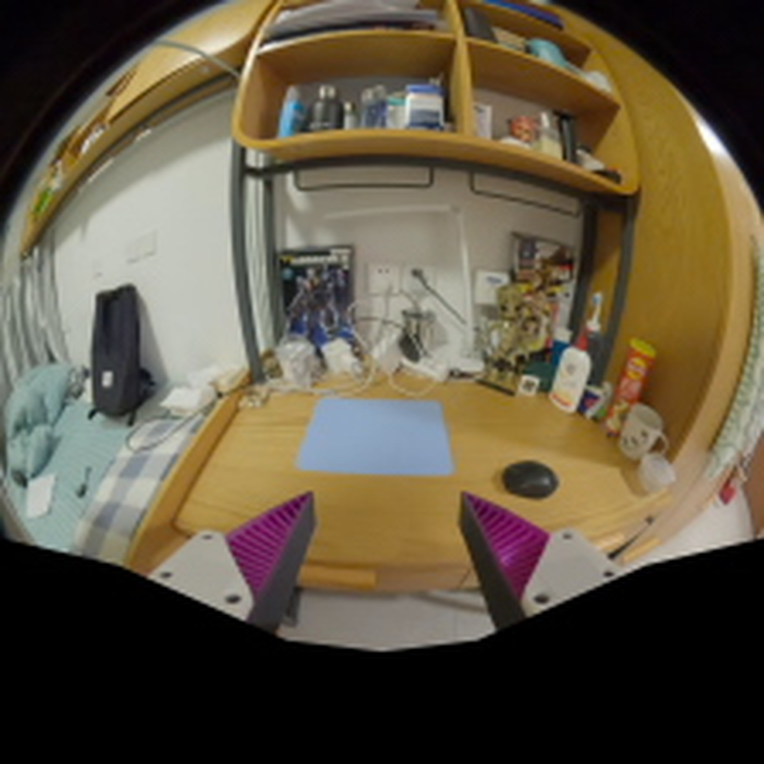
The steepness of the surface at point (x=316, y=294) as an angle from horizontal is 90 degrees.
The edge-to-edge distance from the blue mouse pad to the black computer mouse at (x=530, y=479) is 3.4 inches.
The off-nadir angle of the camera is 59 degrees.
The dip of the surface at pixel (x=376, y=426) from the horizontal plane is 0 degrees.
